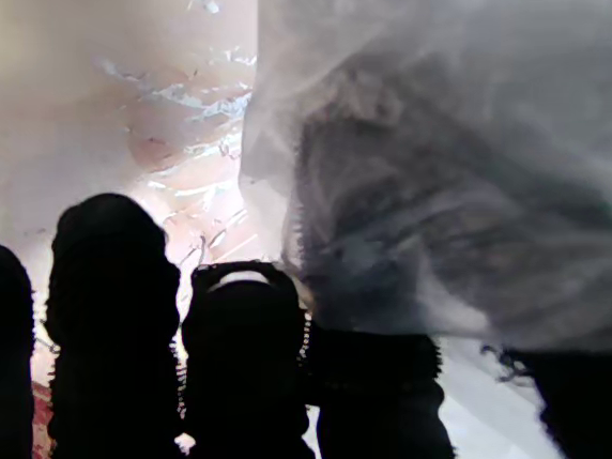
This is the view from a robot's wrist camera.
Question: From the camera's point of view, which is nearer: the surface at 51,116 or the surface at 122,109? Format: JSON
Answer: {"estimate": "surface at 51,116"}

Question: In this picture, how far from the camera is the surface at 105,173 (cm)? Format: JSON
Answer: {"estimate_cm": 20.2}

Question: Taking depth into account, what's the distance between the surface at 105,173 and the surface at 133,3 (cm)? Format: JSON
Answer: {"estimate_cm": 5.8}

Question: How far does the surface at 49,178 sit from the surface at 107,149 (cm)? Format: JSON
Answer: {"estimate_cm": 2.6}

Question: Which is the far one, the surface at 107,149 or the surface at 12,188? Format: JSON
Answer: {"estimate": "surface at 107,149"}

Question: How far is the surface at 49,178 from me, looking through this camera (cm)? Format: JSON
Answer: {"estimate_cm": 18.0}

